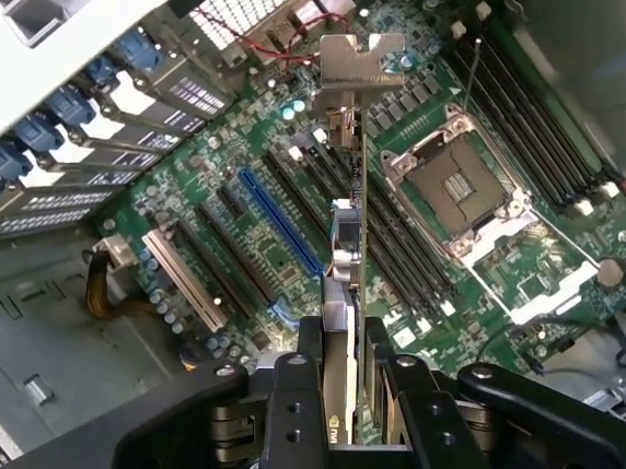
In the wrist camera image, does the CPU socket need to be moved right or left to be at the green motherboard at pixel 268,136? Left
Quick check: is the CPU socket less than 3cm wide? No
